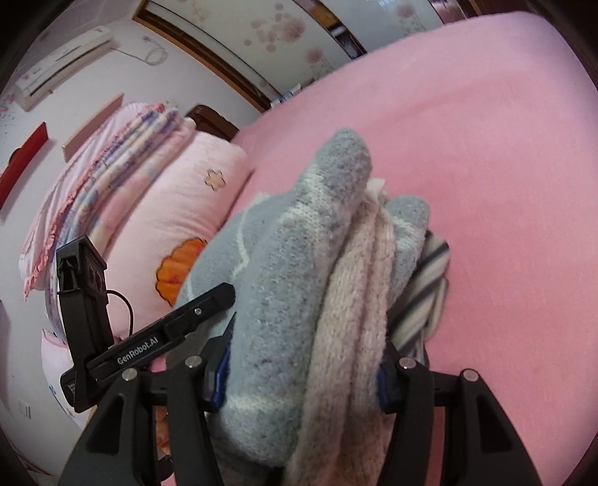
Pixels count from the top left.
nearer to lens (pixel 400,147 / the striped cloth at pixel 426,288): striped cloth at pixel 426,288
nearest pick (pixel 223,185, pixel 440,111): pixel 440,111
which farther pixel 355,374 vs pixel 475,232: pixel 475,232
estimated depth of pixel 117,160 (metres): 0.356
